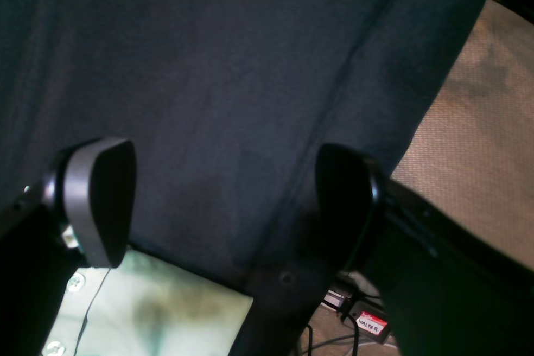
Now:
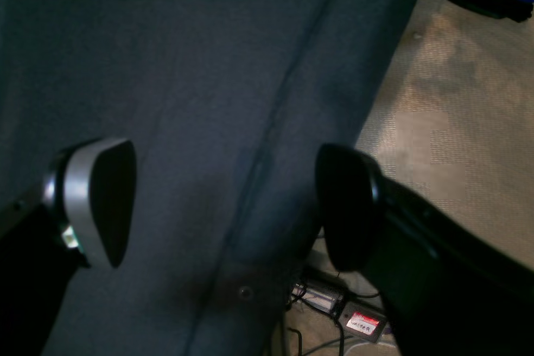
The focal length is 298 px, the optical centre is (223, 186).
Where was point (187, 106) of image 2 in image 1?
[241, 81]
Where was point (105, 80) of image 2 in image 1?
[157, 49]
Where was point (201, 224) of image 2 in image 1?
[245, 204]
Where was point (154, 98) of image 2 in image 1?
[208, 71]
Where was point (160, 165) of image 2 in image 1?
[208, 140]
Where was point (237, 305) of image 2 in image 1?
[276, 289]
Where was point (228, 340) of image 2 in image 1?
[263, 323]
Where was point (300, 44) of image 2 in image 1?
[369, 23]
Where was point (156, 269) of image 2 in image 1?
[195, 246]
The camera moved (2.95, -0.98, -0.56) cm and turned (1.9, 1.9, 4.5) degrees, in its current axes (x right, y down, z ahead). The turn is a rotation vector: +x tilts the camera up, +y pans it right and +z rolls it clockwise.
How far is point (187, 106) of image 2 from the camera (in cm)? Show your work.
Match in image 1: (241, 81)
Lens distortion: small
Corrected for the turn = (241, 81) rotated by (-1.9, -1.9, -4.5) degrees = (223, 91)
Disparity in x = 223 − 187 = 36 px
Pixels from centre = 223 − 223 = 0 px
Depth = (focal length × move right − pixels from centre × move ahead) ÷ disparity = (298 × 2.95 − 0 × (-0.56)) ÷ 36 = (879.1 − 0) ÷ 36 = 879.1 ÷ 36 = 24.4 cm
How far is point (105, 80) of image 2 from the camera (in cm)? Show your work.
Match in image 1: (157, 49)
Lens distortion: small
Corrected for the turn = (157, 49) rotated by (-1.9, -1.9, -4.5) degrees = (137, 66)
Disparity in x = 137 − 105 = 32 px
Pixels from centre = 137 − 223 = -86 px
Depth = (focal length × move right − pixels from centre × move ahead) ÷ disparity = (298 × 2.95 − (-86) × (-0.56)) ÷ 32 = (879.1 − 48.16) ÷ 32 = 830.94 ÷ 32 = 26.0 cm
